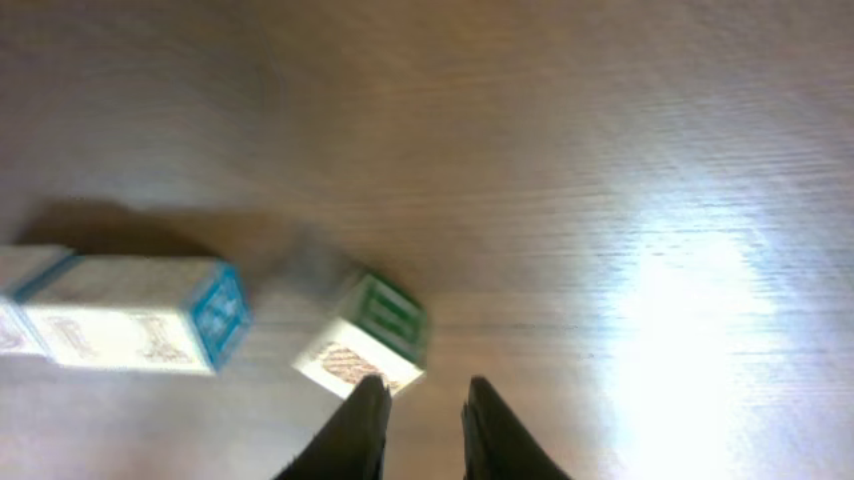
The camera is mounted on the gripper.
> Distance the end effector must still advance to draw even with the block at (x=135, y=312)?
Roughly 4.3 cm
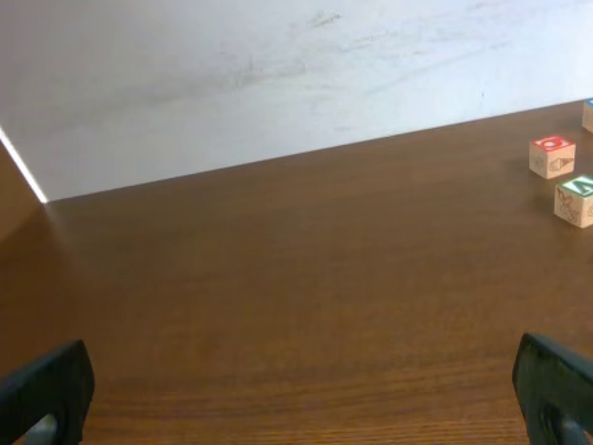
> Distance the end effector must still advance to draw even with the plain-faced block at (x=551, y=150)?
Roughly 32.8 cm
